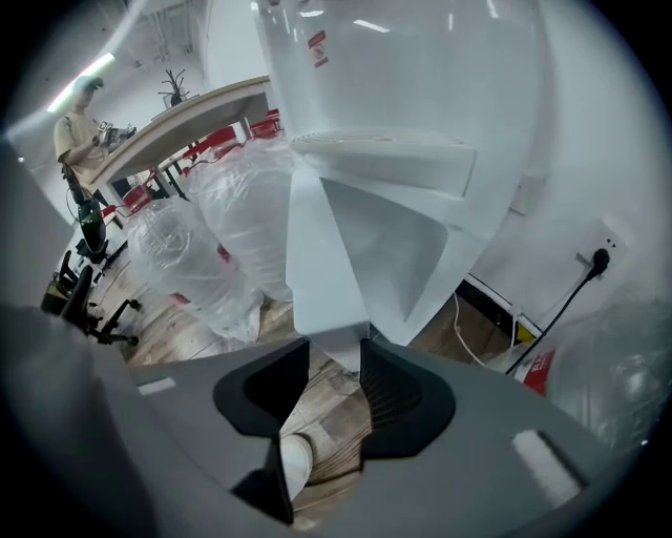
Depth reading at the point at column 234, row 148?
Roughly 235 millimetres.

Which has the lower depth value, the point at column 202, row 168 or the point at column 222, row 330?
The point at column 202, row 168.

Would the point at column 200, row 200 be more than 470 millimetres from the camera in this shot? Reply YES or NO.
NO

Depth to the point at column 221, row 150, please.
The camera is 240 millimetres from the point at column 221, row 150.

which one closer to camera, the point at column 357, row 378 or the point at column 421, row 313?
I'd say the point at column 421, row 313.

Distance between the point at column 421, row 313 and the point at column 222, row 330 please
Close to 632 millimetres.

